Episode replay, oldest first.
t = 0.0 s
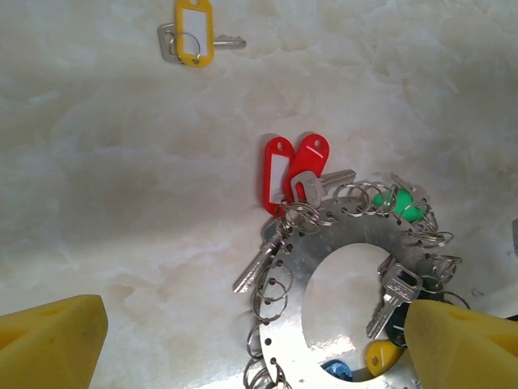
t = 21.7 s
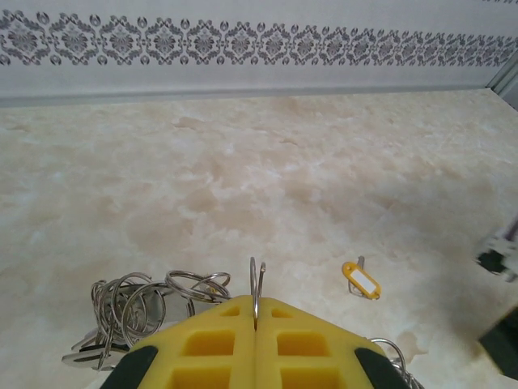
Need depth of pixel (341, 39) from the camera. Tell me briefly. The camera is 565 mm from pixel (341, 39).
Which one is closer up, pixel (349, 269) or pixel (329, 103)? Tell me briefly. Pixel (349, 269) is nearer.
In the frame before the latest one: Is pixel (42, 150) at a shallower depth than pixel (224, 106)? Yes
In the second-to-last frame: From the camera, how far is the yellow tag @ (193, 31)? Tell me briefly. Estimated at 189 mm.
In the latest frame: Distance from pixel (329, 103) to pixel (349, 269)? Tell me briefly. Estimated: 330 mm.
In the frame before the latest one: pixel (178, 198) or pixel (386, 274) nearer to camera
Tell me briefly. Going with pixel (178, 198).
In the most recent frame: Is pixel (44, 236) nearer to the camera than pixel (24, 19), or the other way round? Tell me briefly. Closer: pixel (44, 236)
